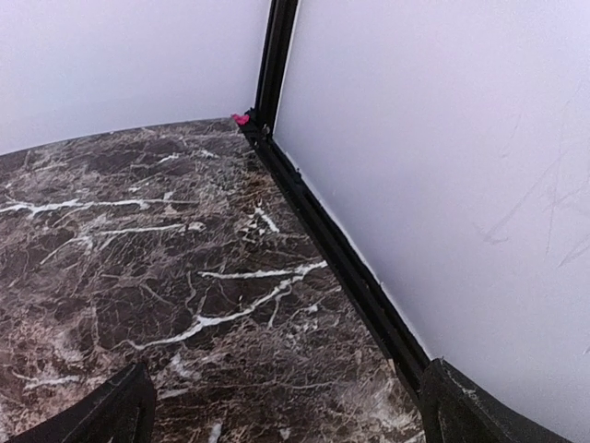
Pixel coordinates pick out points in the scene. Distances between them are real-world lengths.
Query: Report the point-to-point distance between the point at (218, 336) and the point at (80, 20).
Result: 16.3 inches
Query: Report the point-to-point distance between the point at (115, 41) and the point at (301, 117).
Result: 11.3 inches
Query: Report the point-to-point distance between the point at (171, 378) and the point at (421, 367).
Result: 7.8 inches
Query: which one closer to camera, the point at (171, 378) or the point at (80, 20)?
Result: The point at (171, 378)
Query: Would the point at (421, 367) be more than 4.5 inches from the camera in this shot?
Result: Yes
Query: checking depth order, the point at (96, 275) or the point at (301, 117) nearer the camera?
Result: The point at (96, 275)
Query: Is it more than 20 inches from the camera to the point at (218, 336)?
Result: No
